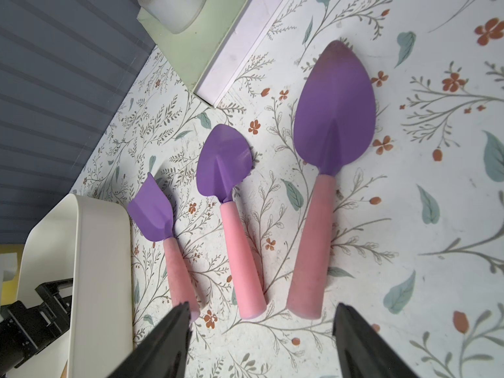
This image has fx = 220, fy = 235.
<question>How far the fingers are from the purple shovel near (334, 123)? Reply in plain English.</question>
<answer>Measured from the fingertips, the purple shovel near (334, 123) is 16.4 cm away.</answer>
